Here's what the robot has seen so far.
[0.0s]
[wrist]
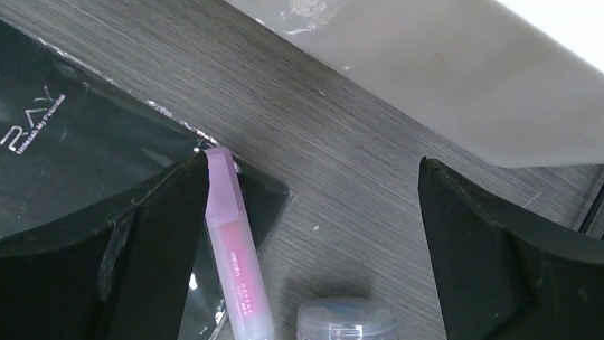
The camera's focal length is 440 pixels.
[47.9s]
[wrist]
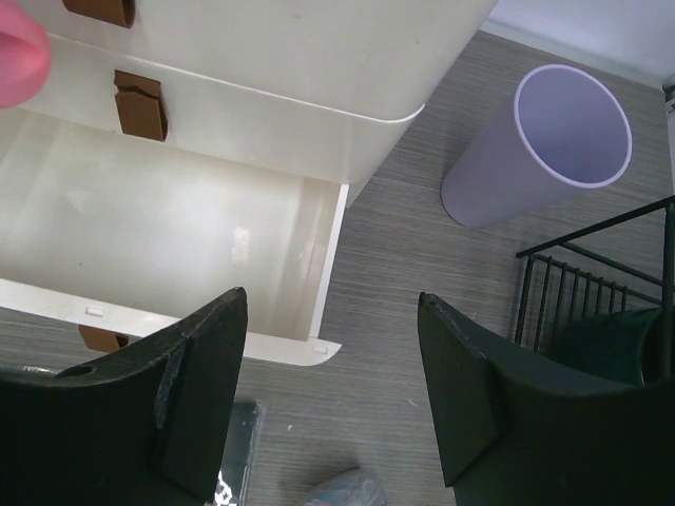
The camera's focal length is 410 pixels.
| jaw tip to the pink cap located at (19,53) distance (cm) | 13 |
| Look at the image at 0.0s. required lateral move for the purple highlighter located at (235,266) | left |
